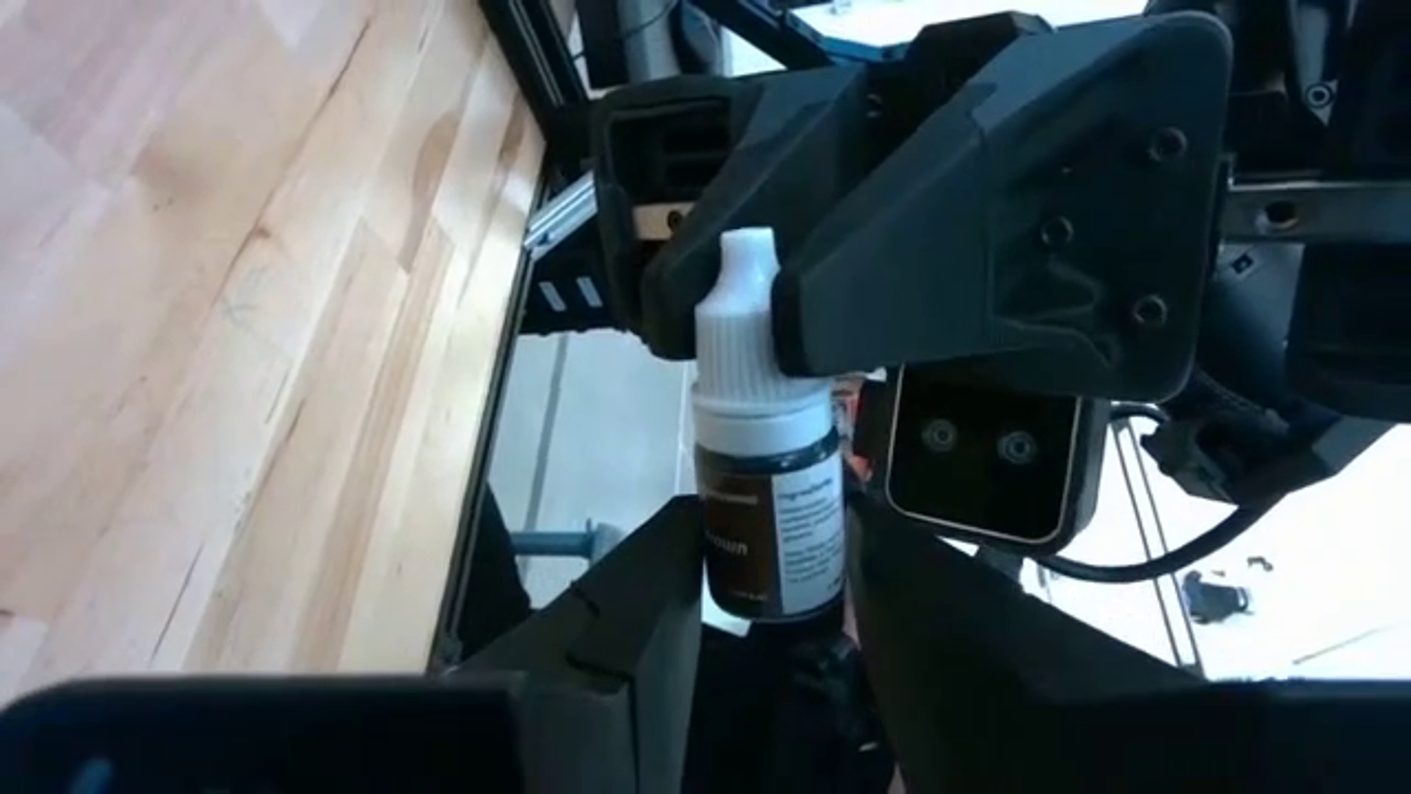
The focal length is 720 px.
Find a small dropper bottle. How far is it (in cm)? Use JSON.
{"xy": [768, 497], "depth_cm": 8.3}
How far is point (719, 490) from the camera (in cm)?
8.5
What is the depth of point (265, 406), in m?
0.28
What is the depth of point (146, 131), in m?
0.23
